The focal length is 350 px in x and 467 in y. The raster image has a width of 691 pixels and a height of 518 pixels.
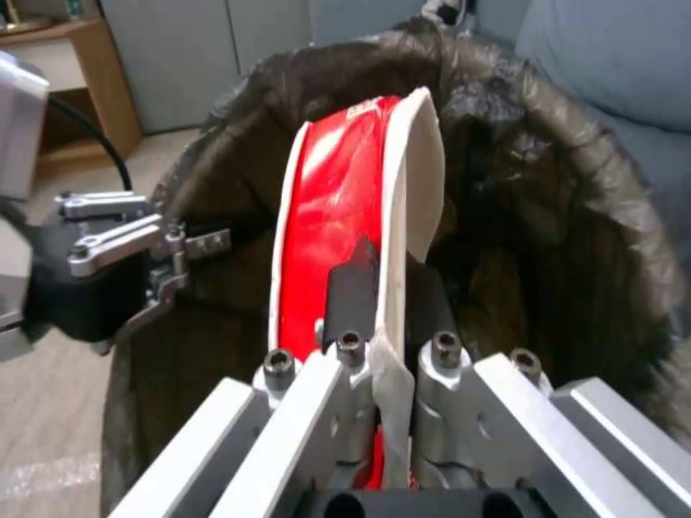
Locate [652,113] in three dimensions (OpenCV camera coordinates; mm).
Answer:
(537, -195, 608)

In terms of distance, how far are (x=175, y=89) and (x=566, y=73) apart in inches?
63.18

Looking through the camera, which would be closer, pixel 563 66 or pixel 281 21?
pixel 563 66

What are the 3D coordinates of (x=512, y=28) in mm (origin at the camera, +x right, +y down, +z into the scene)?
(508, -532, 1056)

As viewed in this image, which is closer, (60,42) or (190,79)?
(60,42)

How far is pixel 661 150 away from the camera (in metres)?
0.542

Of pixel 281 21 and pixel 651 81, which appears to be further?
pixel 281 21

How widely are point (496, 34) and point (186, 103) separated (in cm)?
137.9

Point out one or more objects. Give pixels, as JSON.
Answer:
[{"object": "bag", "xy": [568, 150]}, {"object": "cup", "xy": [337, 208]}]

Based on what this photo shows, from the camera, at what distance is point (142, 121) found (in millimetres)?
1695

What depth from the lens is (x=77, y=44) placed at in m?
1.346

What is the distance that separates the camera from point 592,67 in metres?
0.683

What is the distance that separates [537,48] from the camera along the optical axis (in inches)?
32.23

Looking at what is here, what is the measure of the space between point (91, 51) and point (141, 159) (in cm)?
35.6

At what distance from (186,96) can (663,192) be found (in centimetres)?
177.3

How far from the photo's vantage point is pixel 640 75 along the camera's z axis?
608 millimetres

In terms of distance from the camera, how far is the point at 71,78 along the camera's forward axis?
136.3cm

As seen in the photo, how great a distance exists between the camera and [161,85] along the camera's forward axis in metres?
1.636
